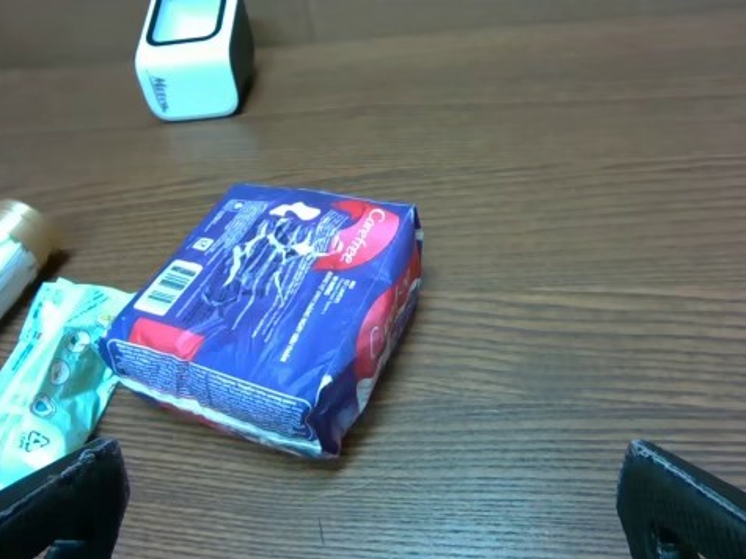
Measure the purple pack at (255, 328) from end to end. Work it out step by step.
Real span ~ 12.9 cm
Endpoints: (207, 423), (324, 194)
Span in the image = sqrt((324 - 207)**2 + (423 - 194)**2) = 257 px
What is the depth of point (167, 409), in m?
0.266
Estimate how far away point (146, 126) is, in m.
0.488
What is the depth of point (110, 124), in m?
0.501
